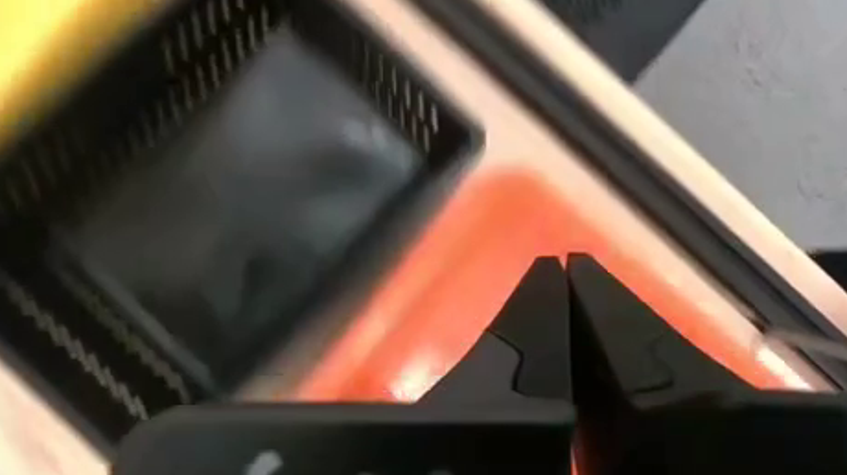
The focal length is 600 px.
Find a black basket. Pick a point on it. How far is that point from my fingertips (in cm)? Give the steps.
Where the fingertips would meet: at (558, 282), depth ≈ 10.9 cm
Black basket: at (111, 363), depth ≈ 20.1 cm
Forward = object depth - fingertip depth = 20.1 - 10.9 = 9.2 cm
Right of the fingertips ≈ -14.2 cm
Down from the fingertips ≈ 4.3 cm
Total distance = √(forward² + right² + down²) = √(9.2² + (-14.2)² + 4.3²) = 17.5 cm
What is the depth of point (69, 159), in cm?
21.2
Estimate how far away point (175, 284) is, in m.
0.232
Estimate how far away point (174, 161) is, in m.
0.242
